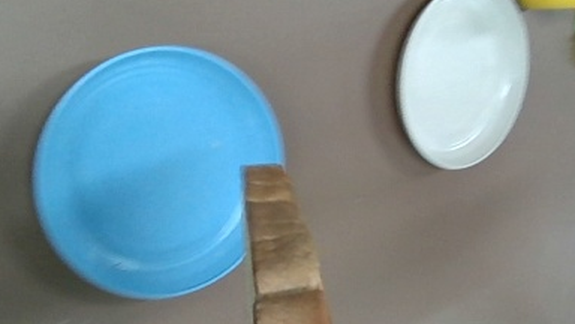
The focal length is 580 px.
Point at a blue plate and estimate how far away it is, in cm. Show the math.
Position in the image: (147, 146)
Opposite edges: (103, 287), (202, 52)
Size in the image = √((202 - 103)² + (287 - 52)²) = 255 px
True size ≈ 19.7 cm
Depth = focal length × true size / size in the image = 580 × 19.7 / 255 = 44.8 cm
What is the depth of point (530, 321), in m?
0.917
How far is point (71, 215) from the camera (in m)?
0.429
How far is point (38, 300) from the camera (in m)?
0.443
